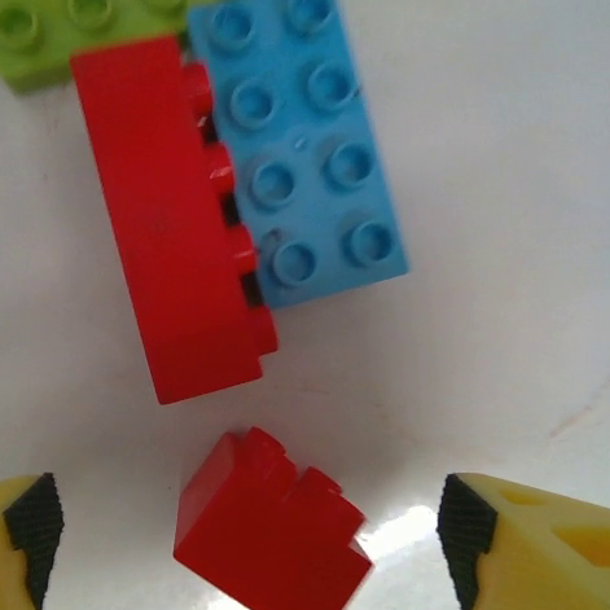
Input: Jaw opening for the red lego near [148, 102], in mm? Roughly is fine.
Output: Just about 19 mm.
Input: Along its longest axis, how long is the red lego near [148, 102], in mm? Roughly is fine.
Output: around 62 mm
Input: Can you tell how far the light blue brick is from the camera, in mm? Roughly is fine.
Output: It's roughly 102 mm from the lens.
